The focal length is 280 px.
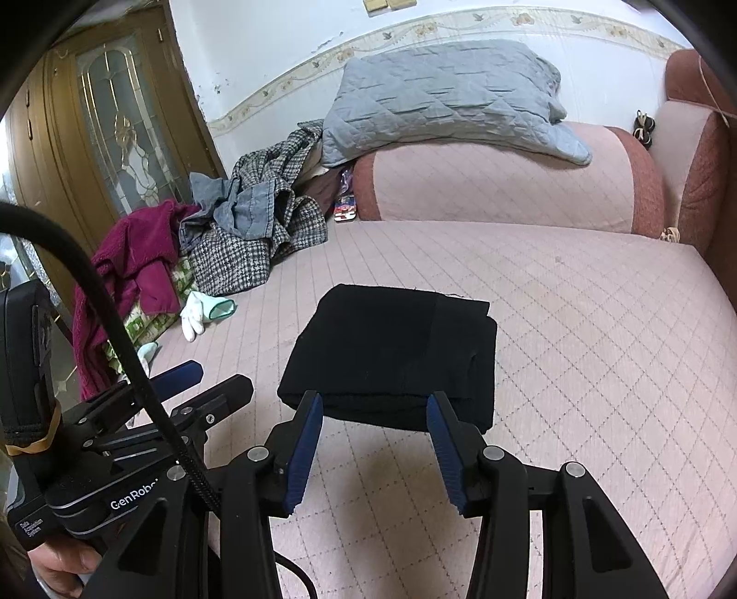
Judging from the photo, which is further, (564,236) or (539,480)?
(564,236)

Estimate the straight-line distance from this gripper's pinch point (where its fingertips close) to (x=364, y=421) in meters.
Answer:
0.140

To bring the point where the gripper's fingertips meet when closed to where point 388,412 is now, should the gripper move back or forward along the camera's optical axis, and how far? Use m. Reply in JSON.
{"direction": "forward", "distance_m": 0.110}

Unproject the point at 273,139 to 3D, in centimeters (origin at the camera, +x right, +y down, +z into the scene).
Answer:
(-42.7, -82.2, 99.7)

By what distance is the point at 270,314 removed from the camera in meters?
0.459

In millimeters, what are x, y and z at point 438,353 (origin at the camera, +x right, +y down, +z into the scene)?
(59, 23, 241)

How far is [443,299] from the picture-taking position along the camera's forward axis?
27.3 cm

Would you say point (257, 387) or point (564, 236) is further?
point (564, 236)

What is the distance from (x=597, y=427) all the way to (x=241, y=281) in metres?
0.620

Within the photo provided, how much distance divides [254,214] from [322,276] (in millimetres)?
248

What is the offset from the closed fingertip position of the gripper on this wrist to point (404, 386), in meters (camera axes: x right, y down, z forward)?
(0.026, 0.012, 0.097)

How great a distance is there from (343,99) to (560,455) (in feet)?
2.856

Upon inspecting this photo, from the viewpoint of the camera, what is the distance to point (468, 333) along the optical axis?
24.6 cm

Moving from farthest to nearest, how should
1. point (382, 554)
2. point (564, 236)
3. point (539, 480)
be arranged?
1. point (564, 236)
2. point (382, 554)
3. point (539, 480)

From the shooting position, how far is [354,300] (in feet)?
1.018

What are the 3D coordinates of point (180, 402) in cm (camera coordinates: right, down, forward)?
(-27.7, 11.0, 33.5)

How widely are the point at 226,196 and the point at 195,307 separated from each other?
34.1 cm

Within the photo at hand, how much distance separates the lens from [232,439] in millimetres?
275

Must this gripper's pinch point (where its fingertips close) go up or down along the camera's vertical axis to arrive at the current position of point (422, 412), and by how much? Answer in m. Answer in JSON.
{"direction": "down", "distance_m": 0.035}

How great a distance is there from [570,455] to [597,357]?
0.397ft

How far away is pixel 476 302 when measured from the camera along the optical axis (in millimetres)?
263

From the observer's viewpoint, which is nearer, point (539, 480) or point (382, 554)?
point (539, 480)

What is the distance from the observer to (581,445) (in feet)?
0.577

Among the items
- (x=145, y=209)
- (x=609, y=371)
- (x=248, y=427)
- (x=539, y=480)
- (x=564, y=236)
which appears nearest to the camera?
(x=539, y=480)

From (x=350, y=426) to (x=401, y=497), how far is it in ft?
0.291

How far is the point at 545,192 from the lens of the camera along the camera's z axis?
0.453 m

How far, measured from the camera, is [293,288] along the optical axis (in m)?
0.508
